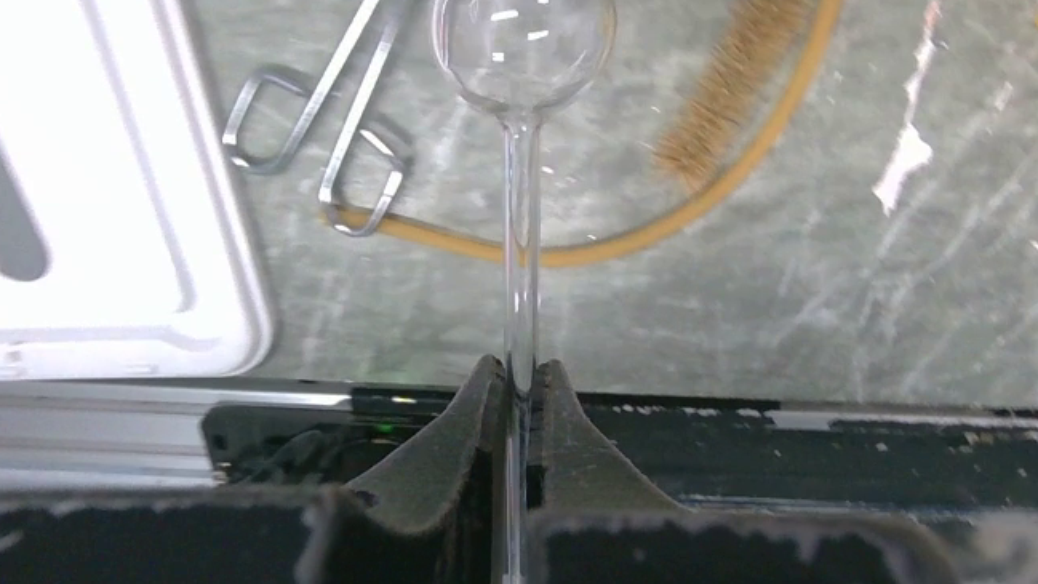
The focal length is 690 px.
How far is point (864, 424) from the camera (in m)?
0.355
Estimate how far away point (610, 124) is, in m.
0.291
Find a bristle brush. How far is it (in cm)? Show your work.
Location: (736, 72)
Edge pixels: (710, 58), (762, 89)
Span in pixels = √((762 − 710)² + (89 − 58)²) = 61 px
Actual span ≈ 2.5 cm
Distance = focal length × actual span / span in pixels = 690 × 2.5 / 61 = 28.3 cm
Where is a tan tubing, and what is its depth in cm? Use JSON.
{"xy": [754, 156], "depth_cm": 29.4}
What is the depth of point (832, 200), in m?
0.302
